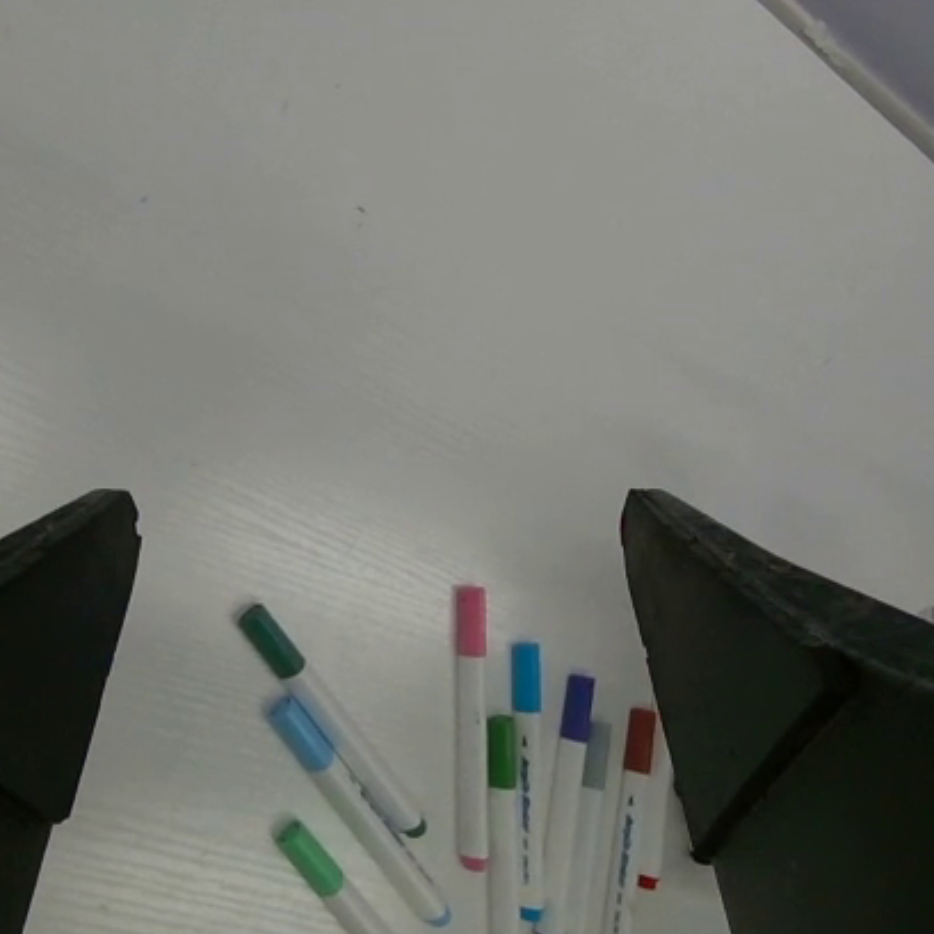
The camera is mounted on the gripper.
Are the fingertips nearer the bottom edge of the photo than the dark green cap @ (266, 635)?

No

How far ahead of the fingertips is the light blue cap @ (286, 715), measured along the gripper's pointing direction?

About 4.5 centimetres

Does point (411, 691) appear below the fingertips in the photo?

Yes

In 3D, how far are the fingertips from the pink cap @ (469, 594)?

About 26.2 centimetres

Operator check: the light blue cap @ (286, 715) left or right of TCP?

Left

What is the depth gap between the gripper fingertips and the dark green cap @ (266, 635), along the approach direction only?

About 7.0 centimetres

